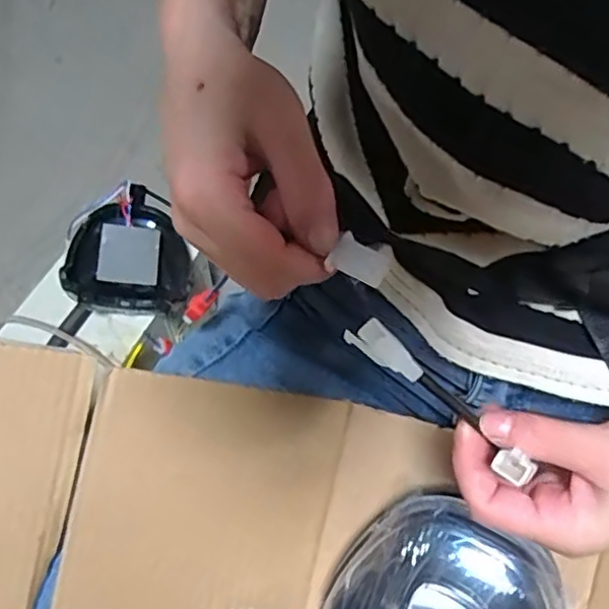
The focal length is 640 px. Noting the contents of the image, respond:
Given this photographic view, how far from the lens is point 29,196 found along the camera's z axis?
1.985m

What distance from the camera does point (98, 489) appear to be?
367 millimetres

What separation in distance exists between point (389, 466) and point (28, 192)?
186.5cm

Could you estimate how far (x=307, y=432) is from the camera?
41.3 cm

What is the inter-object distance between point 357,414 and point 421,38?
256mm

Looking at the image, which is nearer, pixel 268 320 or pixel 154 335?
pixel 268 320

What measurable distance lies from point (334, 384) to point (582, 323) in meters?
0.165

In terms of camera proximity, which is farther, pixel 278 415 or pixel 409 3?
pixel 278 415

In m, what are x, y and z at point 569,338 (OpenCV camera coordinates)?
(0.134, 0.017, 0.325)

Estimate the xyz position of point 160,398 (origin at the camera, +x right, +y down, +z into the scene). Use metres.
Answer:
(-0.084, 0.055, 0.377)

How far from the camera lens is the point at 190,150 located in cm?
22.0

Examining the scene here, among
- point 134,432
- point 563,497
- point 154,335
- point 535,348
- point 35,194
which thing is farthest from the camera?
point 35,194

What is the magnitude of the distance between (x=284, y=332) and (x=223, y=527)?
0.430ft

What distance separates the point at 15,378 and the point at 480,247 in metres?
0.244

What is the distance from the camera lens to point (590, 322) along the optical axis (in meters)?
0.322

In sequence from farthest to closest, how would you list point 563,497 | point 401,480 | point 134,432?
1. point 401,480
2. point 134,432
3. point 563,497

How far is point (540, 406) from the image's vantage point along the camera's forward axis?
36.5 centimetres

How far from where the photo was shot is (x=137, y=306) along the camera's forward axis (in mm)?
698

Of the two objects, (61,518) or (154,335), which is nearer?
(61,518)

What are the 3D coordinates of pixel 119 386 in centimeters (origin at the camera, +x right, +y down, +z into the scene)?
(-10.5, 4.6, 36.6)

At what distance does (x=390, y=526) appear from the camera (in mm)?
365

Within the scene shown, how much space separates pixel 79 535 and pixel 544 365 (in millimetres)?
273

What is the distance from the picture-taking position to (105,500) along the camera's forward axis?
1.215 feet
